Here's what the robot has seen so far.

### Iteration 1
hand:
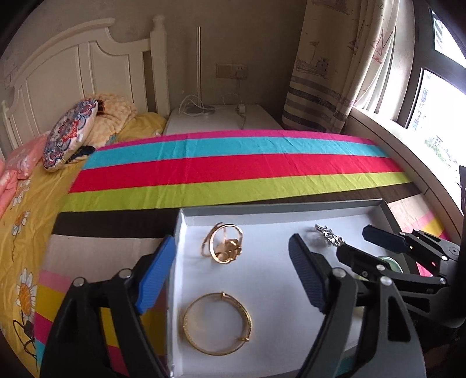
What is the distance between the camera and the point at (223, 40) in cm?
67.7 cm
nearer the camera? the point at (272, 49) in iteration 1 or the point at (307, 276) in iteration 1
the point at (307, 276) in iteration 1
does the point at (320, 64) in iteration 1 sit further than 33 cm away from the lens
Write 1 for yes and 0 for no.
1

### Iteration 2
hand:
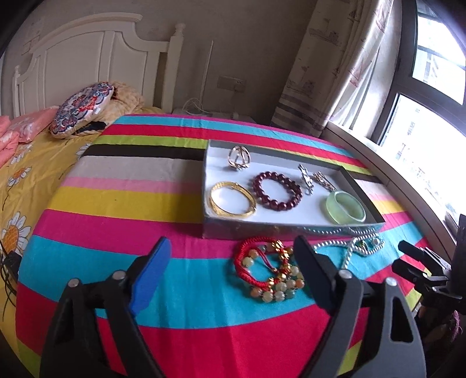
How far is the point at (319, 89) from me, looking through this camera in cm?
74.6 cm

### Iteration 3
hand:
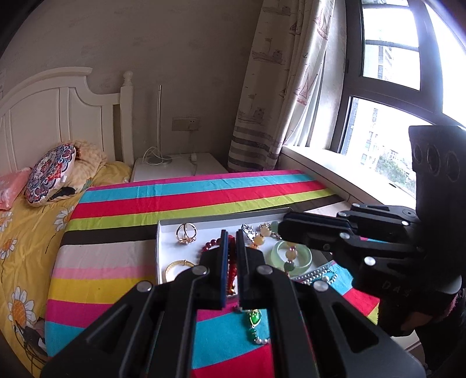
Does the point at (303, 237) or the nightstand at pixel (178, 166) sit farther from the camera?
the nightstand at pixel (178, 166)

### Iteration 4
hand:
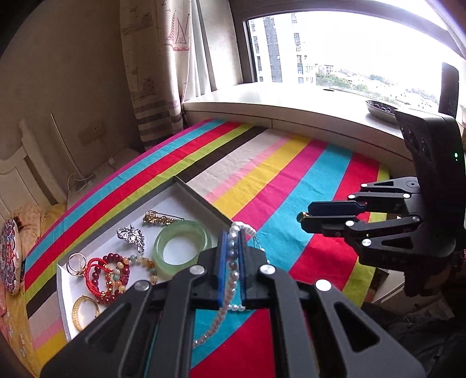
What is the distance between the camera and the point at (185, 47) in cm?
51.5 cm

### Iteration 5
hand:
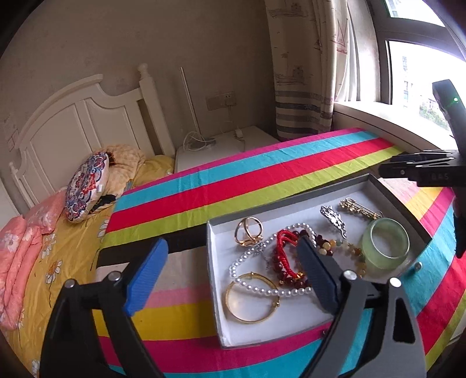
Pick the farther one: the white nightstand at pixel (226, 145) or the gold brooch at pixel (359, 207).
the white nightstand
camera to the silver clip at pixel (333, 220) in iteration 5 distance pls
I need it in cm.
22.0 cm
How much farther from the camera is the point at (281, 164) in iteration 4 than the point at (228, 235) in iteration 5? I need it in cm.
8.4 cm

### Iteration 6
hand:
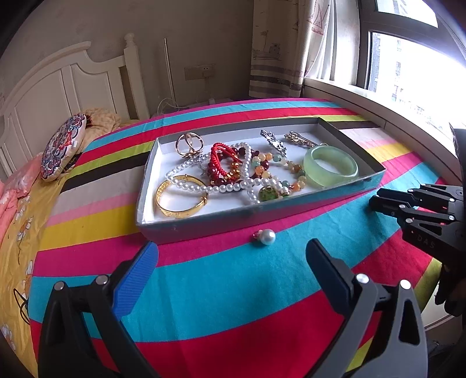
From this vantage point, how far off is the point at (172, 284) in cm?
12.6 cm
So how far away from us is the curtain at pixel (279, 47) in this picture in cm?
63.9 cm
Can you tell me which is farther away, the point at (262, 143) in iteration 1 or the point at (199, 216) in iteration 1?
the point at (262, 143) in iteration 1
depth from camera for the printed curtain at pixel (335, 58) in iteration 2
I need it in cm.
59.4 cm
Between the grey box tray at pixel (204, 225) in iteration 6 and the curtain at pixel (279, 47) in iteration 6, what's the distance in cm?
91.9 cm
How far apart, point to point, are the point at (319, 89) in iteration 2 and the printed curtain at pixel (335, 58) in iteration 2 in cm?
20.7 cm
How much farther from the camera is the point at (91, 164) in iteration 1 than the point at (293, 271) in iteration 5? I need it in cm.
9.6 cm
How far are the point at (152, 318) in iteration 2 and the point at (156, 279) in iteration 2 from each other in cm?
5.8 cm
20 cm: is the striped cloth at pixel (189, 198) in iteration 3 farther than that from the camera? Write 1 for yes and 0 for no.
1
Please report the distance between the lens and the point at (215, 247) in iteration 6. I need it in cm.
15.2 cm
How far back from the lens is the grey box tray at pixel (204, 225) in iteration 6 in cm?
14.6 cm
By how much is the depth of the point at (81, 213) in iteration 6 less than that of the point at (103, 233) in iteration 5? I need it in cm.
36.8 cm
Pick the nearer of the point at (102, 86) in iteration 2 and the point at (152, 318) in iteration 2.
the point at (152, 318) in iteration 2
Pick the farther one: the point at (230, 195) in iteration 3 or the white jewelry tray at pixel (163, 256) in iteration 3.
the point at (230, 195) in iteration 3
